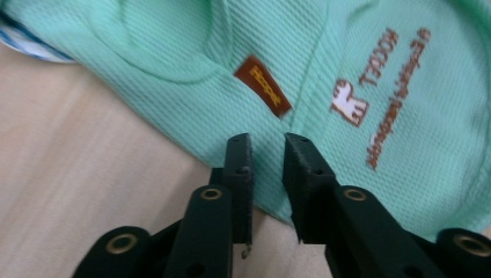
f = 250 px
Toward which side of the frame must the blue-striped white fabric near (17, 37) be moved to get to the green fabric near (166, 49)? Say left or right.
right
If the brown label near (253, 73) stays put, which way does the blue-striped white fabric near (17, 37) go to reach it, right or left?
right
